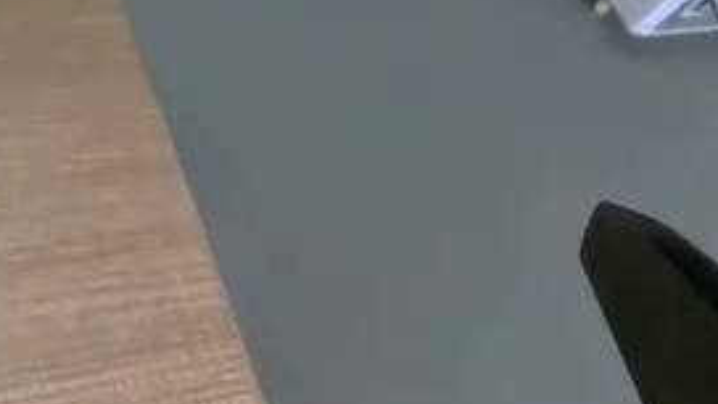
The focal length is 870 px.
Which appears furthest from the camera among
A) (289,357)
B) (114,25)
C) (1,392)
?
(289,357)

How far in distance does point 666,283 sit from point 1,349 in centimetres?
18.9

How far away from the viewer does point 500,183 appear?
1.509 metres

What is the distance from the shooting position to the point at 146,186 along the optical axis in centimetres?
29.0

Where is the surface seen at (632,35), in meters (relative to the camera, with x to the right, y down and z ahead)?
(0.532, -0.330, 1.933)

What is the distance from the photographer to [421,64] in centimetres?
156.4

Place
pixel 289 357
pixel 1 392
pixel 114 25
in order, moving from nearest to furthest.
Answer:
1. pixel 1 392
2. pixel 114 25
3. pixel 289 357

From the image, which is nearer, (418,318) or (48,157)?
(48,157)

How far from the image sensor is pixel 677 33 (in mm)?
1990

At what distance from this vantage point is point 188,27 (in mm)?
1348

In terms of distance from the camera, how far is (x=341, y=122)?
1.398 metres

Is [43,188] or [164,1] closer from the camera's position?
[43,188]

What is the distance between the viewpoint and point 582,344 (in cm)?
141.1

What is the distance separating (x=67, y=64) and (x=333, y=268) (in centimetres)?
94.6

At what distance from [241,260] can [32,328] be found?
0.923 metres

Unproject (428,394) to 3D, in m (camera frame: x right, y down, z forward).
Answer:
(0.090, 0.263, 1.199)

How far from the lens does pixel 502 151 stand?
1556 millimetres

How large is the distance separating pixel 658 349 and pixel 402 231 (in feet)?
4.039

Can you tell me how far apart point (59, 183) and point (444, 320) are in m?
1.052

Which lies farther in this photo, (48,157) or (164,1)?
(164,1)

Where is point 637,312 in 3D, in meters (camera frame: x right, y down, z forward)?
(0.033, 0.014, 0.115)

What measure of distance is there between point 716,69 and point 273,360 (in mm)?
1335

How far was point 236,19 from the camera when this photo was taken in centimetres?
140.6
